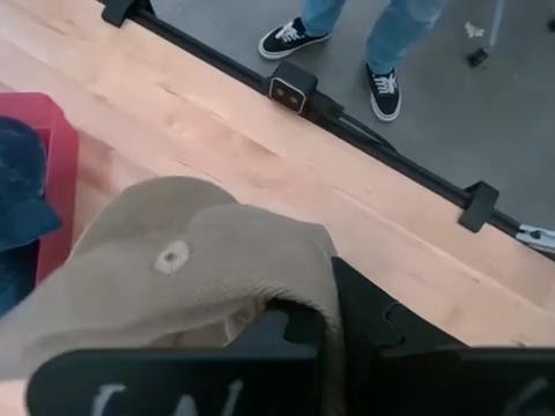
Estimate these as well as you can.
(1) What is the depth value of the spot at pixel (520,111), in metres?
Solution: Looks like 1.43 metres.
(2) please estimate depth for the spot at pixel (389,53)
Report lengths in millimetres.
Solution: 1221 millimetres from the camera.
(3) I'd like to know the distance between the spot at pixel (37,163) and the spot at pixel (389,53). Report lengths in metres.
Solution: It's about 1.14 metres.
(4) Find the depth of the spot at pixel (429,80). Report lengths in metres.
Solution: The depth is 1.44 metres.
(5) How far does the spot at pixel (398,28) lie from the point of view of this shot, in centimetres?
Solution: Roughly 111 centimetres from the viewpoint.
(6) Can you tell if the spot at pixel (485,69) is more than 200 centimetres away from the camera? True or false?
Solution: false
